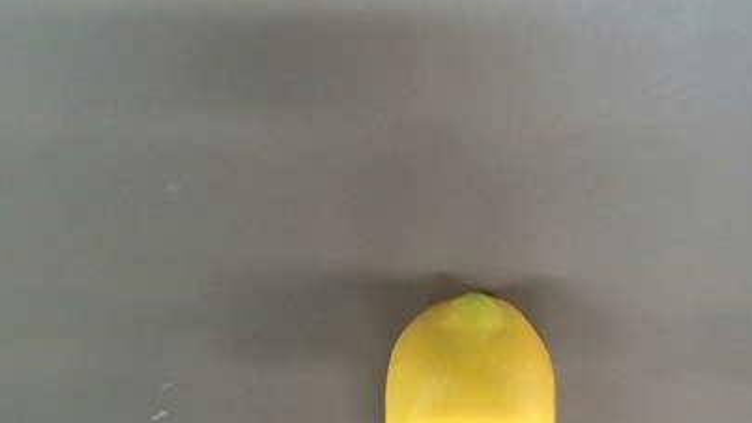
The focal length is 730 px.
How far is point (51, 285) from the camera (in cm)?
27.3
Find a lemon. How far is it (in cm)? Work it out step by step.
Location: (470, 380)
Edges: (386, 415), (554, 415)
Size in the image = 554 − 386 = 168 px
Real size ≈ 5.4 cm
Depth = focal length × real size ÷ size in the image = 730 × 5.4 ÷ 168 = 23.5 cm
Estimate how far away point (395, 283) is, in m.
0.27
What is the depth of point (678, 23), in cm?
23.3
